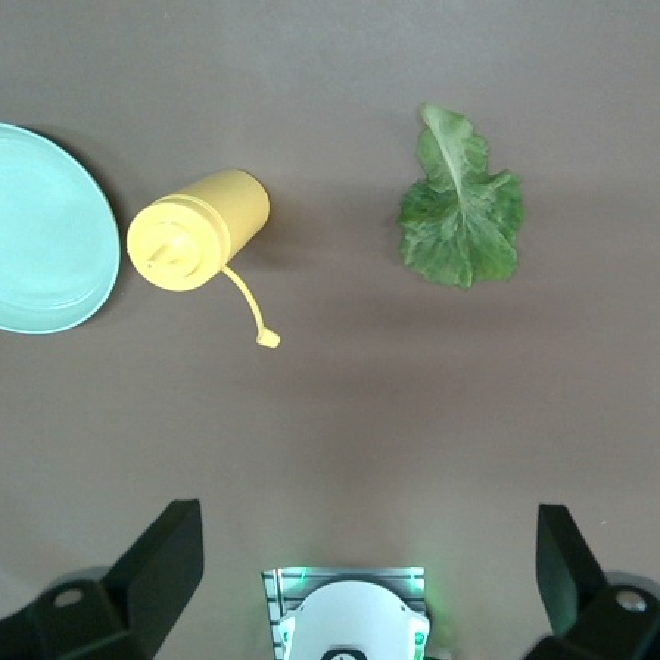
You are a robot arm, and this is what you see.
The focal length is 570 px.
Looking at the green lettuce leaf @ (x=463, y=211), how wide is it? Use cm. 10.6 cm.
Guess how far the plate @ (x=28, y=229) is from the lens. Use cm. 53.8 cm.
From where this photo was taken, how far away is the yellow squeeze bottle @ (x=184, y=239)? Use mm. 371 mm.
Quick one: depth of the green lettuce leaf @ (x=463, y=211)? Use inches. 20.3 in.
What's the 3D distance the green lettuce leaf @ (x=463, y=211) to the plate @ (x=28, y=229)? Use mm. 412 mm.
